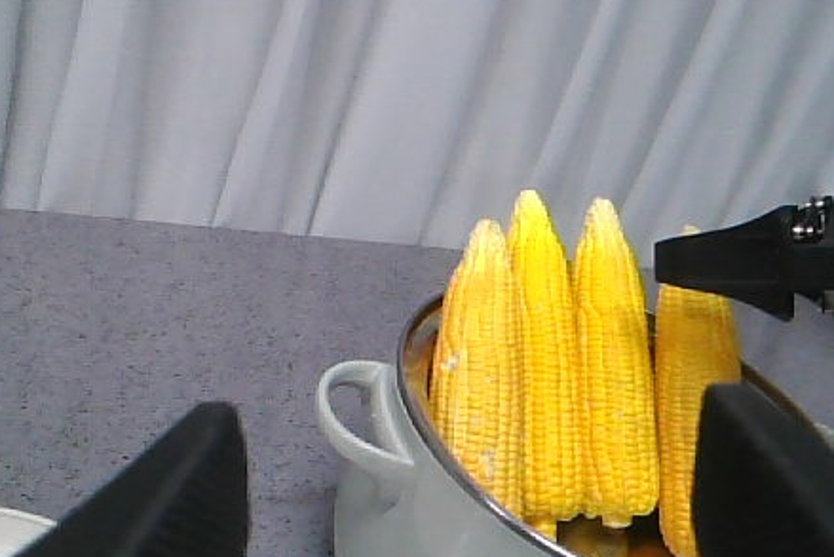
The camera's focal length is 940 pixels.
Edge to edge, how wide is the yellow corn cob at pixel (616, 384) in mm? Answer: Approximately 38 millimetres.
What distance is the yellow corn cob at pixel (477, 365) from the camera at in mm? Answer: Approximately 463 millimetres.
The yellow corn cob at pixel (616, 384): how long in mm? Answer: Approximately 184 millimetres.
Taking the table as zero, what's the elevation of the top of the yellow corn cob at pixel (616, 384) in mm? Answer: Approximately 182 millimetres.
